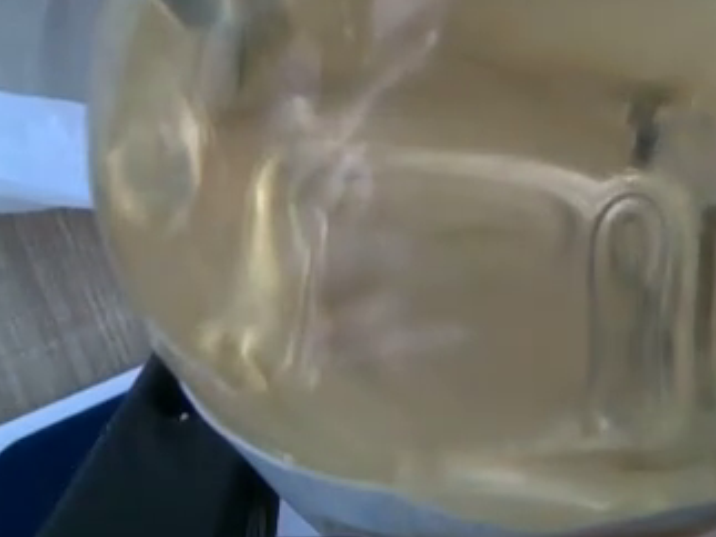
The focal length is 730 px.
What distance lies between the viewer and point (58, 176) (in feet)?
0.492

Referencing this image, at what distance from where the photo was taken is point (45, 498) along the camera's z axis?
15.6 centimetres

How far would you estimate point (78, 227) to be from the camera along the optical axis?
0.216 m

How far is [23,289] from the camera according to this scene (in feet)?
0.656
